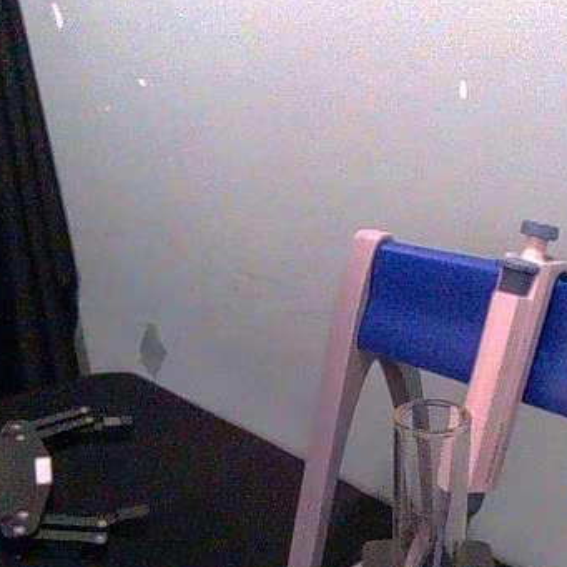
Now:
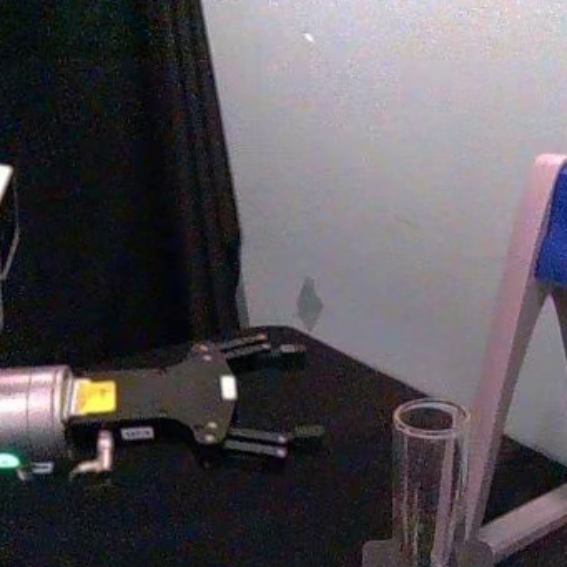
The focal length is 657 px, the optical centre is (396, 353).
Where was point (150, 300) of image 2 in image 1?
out of view
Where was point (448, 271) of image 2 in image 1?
[288, 324]
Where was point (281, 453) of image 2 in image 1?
[101, 538]
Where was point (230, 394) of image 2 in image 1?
[44, 478]
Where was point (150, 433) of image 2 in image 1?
out of view
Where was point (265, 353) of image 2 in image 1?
[87, 427]
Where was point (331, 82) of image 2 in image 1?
[167, 130]
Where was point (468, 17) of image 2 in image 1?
[299, 82]
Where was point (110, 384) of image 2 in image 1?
out of view
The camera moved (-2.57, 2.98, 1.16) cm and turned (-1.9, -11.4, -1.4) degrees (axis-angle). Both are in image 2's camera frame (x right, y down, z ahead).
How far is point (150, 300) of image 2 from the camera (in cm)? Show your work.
Match in image 1: out of view, so can't triangulate
Depth ≈ 101.1 cm
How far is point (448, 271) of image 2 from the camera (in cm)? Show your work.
Match in image 1: (288, 324)
Lens distortion: small
Without the rotation = (288, 324) rotated by (1.9, 11.4, 1.4) degrees = (421, 302)
Shift in y = 302 − 271 = 31 px
Pixels from centre = 302 − 353 = -51 px
Depth = (focal length × move down − pixels from centre × move ahead) ÷ shift = (657 × 2.98 − (-51) × 1.16) ÷ 31 = (1957.86 − (-59.16)) ÷ 31 = 2017.02 ÷ 31 = 65.1 cm
